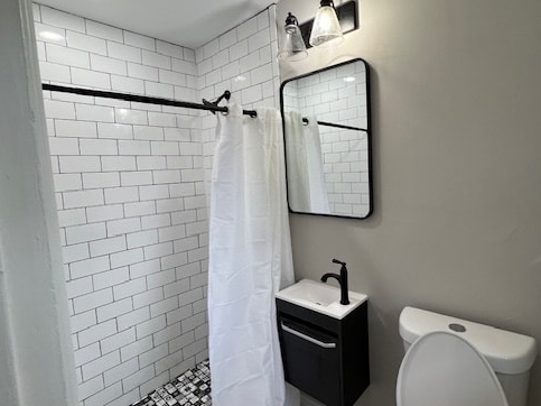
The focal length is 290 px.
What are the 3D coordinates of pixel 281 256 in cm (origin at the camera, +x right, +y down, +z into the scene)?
(7, 30, 167)

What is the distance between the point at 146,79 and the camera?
209cm

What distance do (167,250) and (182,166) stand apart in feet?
2.05

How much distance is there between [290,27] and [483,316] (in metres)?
1.54

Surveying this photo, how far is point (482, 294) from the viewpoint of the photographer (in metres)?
1.07

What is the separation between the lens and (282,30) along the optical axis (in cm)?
162

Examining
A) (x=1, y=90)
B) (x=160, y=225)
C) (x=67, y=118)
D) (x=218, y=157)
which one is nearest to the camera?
(x=1, y=90)

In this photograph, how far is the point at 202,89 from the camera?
2310mm

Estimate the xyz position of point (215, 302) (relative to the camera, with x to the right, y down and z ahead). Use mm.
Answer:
(-259, 485, 1499)

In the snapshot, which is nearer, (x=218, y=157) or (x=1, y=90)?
(x=1, y=90)

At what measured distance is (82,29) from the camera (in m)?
1.81

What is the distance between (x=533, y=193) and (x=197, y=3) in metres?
1.87

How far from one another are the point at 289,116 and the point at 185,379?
2047 mm

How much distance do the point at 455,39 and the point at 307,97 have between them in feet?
2.45

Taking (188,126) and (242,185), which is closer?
(242,185)

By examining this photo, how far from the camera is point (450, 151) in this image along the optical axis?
42.8 inches

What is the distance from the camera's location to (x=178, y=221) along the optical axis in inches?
89.1

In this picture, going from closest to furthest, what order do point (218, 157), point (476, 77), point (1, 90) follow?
point (1, 90) → point (476, 77) → point (218, 157)

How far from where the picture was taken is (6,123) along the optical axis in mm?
297

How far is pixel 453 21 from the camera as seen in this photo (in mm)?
1015

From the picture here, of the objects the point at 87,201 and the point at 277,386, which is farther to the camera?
the point at 87,201

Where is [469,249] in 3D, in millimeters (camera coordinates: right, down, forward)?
(794, 183, 1083)

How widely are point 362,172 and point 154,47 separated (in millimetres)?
1727
